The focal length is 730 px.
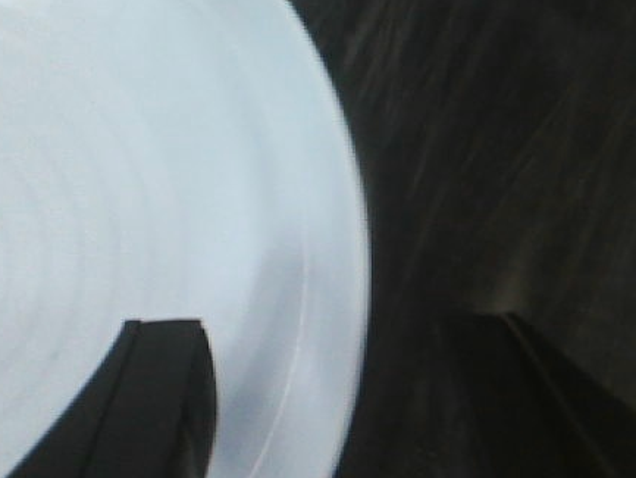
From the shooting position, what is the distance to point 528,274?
0.480 feet

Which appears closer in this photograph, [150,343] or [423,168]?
[150,343]

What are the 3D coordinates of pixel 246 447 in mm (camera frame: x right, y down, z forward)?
(-14, 41, 150)

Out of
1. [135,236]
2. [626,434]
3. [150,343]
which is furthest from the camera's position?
[135,236]

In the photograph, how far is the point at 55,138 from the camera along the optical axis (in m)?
0.15

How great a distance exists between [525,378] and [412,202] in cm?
6.4

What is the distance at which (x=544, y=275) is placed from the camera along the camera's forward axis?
14.6 cm

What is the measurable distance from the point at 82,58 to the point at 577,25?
10.2cm

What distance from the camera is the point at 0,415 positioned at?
146mm

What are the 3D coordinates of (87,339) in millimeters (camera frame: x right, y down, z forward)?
(-45, 20, 146)

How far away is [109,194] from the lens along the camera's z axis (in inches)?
5.76

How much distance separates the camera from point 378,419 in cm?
15.1

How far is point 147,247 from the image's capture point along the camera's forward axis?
0.14 metres

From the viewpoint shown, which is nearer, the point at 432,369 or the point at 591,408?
the point at 591,408

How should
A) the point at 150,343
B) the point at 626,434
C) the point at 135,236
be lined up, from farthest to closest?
1. the point at 135,236
2. the point at 150,343
3. the point at 626,434

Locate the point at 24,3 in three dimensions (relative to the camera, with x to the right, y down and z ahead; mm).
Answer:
(-62, -49, 150)

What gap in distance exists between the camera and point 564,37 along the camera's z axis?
14.7 centimetres

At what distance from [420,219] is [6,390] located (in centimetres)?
8.9

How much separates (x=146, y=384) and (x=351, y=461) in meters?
0.07

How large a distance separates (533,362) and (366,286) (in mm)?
60

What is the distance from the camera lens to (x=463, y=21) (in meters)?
0.15

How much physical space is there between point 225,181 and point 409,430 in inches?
2.44

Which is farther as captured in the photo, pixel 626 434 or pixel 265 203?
pixel 265 203
